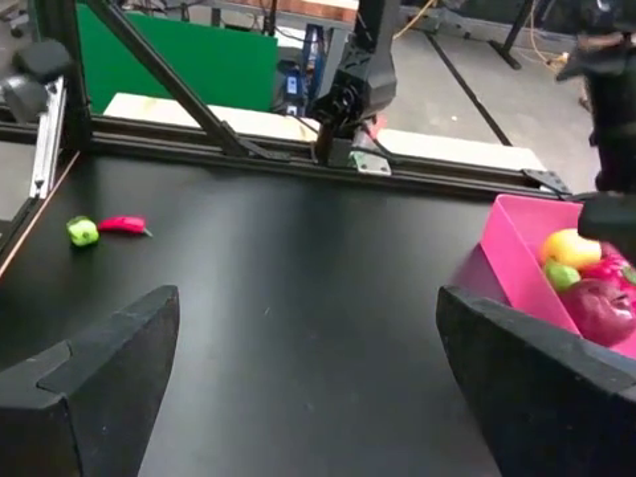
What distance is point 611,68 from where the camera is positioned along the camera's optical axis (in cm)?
37.6

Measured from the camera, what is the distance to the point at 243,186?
578 millimetres

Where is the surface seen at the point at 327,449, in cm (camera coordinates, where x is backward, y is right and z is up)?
(-34.4, 0.7, -16.7)

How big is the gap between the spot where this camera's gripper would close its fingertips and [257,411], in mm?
278

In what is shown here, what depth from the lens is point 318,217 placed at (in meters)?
0.56

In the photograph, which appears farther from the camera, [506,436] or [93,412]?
[506,436]

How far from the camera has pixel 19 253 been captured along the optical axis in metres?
0.41

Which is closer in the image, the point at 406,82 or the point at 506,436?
the point at 506,436

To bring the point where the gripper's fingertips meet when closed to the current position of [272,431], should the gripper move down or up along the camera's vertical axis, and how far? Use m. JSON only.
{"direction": "down", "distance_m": 0.136}

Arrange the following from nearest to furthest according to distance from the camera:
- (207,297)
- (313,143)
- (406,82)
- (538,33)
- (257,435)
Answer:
(257,435) < (207,297) < (313,143) < (406,82) < (538,33)

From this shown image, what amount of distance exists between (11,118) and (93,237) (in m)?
0.28

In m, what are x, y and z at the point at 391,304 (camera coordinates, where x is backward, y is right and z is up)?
(-0.477, 0.078, -0.071)

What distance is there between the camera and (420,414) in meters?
0.39

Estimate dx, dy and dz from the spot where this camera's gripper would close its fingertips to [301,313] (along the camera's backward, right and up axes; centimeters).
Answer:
(-33.0, -1.8, -5.8)

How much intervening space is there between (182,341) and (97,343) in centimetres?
33.4

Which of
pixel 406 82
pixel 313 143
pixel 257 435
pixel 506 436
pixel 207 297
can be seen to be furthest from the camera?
pixel 406 82

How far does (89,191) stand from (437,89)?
3125mm

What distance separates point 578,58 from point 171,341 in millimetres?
437

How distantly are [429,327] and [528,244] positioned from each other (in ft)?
0.78

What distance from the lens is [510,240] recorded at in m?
0.52

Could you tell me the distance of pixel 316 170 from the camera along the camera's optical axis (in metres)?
0.62

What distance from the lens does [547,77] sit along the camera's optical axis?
12.756ft

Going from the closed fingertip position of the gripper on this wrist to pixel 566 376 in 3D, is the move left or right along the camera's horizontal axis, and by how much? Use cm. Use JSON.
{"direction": "right", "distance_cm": 3.8}

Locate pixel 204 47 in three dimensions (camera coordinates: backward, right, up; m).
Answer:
(-1.357, -0.365, 0.616)

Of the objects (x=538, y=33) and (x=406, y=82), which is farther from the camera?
(x=538, y=33)

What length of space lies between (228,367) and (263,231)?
0.19 m

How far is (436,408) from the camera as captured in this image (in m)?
0.39
